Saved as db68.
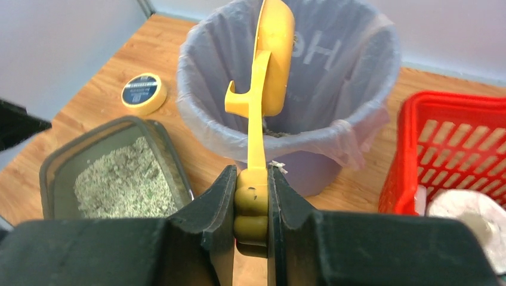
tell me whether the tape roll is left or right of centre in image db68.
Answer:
left
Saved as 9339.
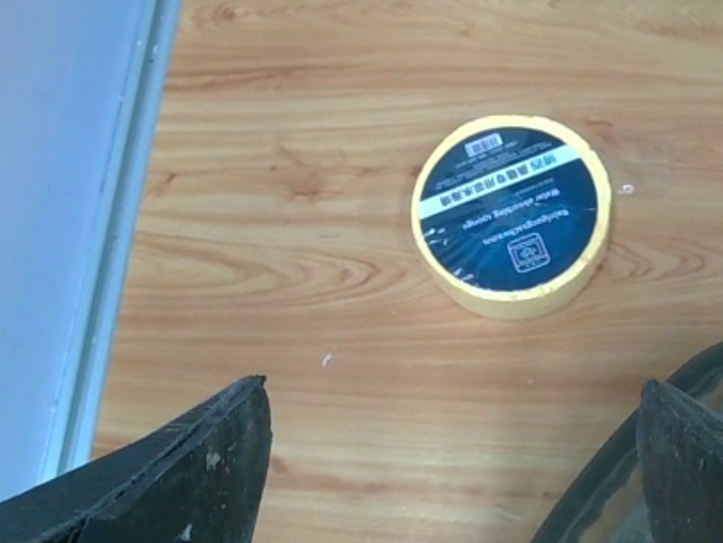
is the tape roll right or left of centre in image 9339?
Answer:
right
